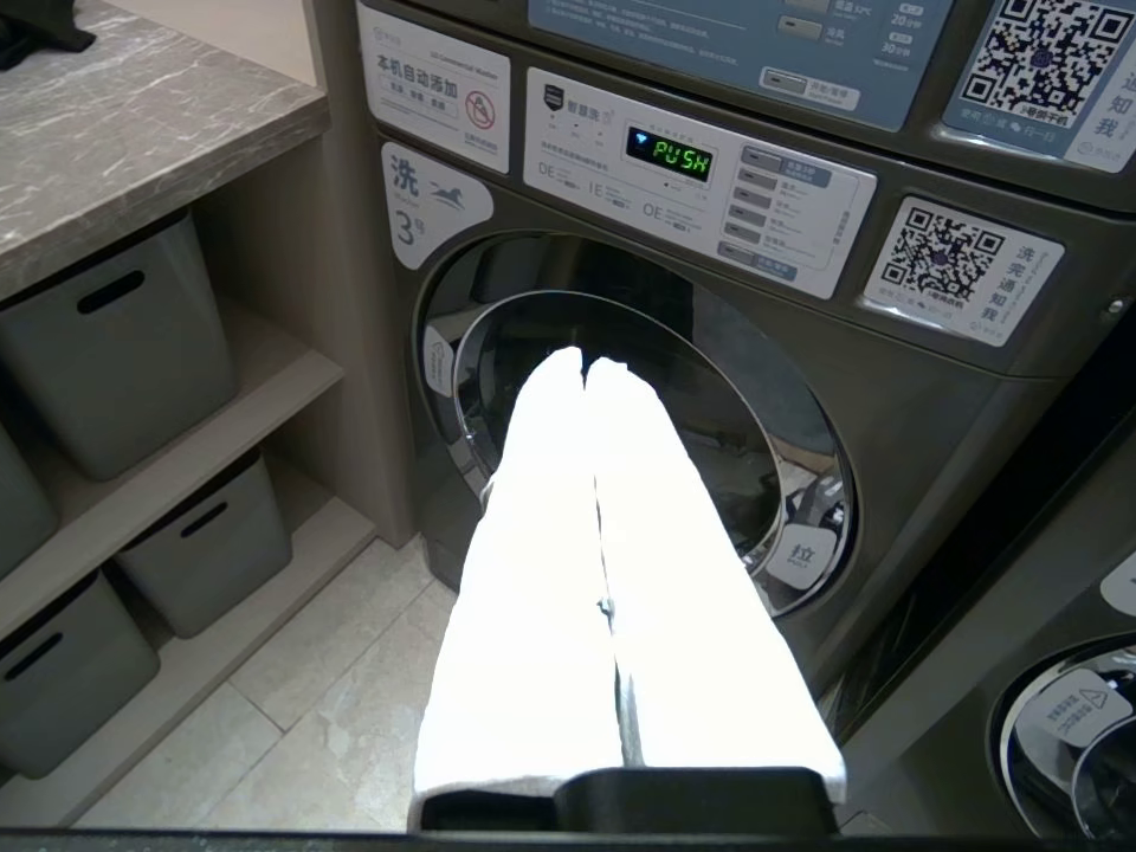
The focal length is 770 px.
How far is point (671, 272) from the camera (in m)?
0.65
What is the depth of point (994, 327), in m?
0.52
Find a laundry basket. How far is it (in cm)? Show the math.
Pixel: (104, 339)
Opposite edges: (32, 403), (216, 307)
Size in pixels = √((216 − 32)² + (403 − 307)²) = 208 px
True size ≈ 23.0 cm
Depth = focal length × true size ÷ size in pixels = 770 × 23.0 ÷ 208 = 85.1 cm
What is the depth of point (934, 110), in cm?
45.7
